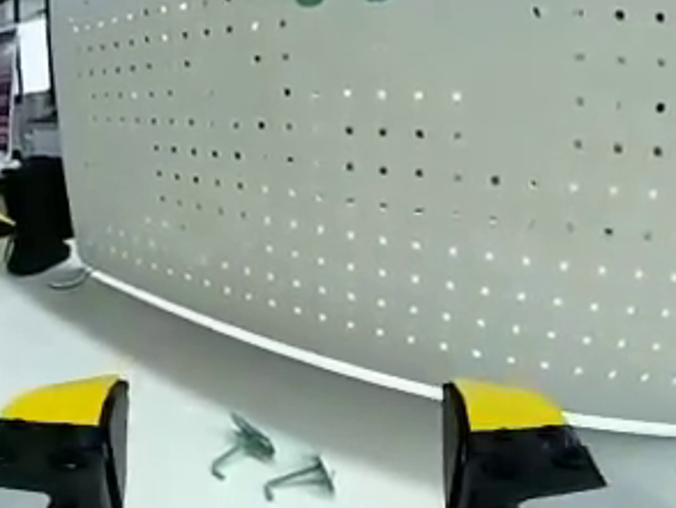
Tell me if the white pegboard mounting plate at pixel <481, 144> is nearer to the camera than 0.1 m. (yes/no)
No.
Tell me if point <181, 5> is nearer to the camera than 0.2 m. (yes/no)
No.
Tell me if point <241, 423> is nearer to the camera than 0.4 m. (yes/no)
Yes.
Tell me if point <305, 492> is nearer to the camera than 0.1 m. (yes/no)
No.
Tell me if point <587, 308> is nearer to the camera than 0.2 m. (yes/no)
No.
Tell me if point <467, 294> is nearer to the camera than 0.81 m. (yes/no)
Yes.
